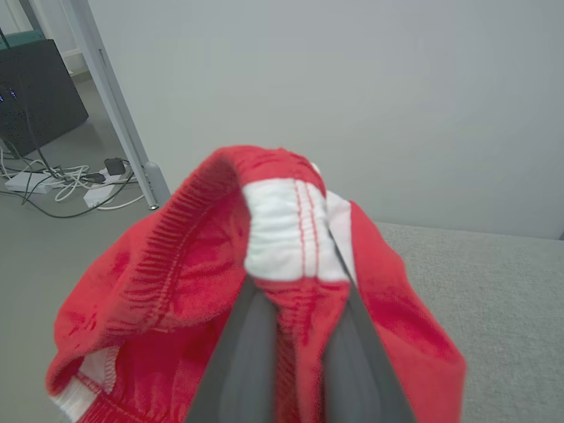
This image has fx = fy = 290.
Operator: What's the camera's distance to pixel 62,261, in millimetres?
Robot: 914 mm.
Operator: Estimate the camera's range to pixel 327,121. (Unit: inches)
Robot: 21.6 in.
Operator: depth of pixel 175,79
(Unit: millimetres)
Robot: 599 mm.
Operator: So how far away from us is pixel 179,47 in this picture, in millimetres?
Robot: 553 mm.
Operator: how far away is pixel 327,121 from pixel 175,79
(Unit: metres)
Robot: 0.325 m.
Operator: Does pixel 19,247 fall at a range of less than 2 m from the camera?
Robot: Yes.
